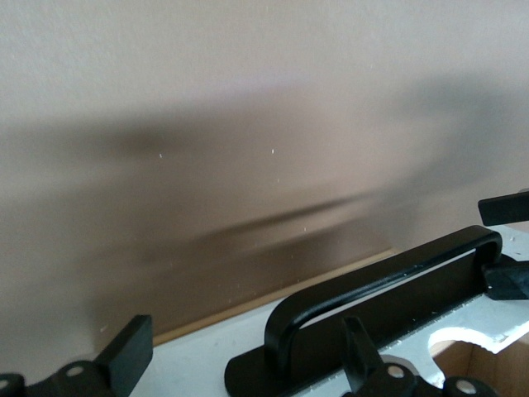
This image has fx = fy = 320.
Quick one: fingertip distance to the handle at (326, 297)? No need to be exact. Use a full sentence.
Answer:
The handle at (326, 297) sits 4 cm from the gripper's fingertips.
